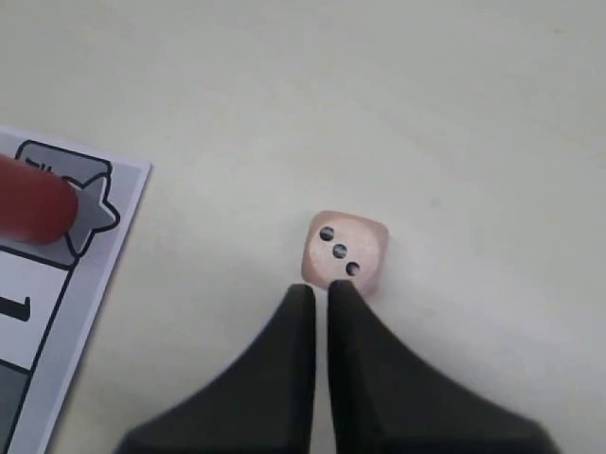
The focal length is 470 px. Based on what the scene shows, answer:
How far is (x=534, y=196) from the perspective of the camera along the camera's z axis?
19.8 cm

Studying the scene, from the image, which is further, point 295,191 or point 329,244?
point 295,191

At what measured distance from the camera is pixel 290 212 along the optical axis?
0.205 meters

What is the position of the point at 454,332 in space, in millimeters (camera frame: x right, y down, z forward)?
(62, 51, 190)

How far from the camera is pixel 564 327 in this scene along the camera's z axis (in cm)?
18.7

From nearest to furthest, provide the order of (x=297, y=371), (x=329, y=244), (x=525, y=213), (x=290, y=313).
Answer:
1. (x=297, y=371)
2. (x=290, y=313)
3. (x=329, y=244)
4. (x=525, y=213)

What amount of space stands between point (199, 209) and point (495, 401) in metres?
0.145

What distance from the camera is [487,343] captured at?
188 mm

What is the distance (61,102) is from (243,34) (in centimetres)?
9.4

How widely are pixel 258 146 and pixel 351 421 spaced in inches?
6.18

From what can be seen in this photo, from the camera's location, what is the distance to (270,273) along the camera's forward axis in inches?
7.90

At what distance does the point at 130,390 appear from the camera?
0.641 ft

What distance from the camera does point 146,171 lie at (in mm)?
214

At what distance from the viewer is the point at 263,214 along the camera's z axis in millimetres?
206

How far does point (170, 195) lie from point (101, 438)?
0.104m

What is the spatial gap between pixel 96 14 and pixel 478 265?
0.711ft

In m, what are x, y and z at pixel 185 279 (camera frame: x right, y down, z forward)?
(-0.051, 0.031, 0.203)

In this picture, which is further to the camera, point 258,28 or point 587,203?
point 258,28

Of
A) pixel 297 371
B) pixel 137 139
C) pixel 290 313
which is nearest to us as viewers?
pixel 297 371

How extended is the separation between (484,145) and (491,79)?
31mm

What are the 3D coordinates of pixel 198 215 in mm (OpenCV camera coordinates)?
(-46, 3, 209)

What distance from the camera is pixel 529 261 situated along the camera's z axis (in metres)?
0.193

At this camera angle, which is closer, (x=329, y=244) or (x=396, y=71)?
(x=329, y=244)
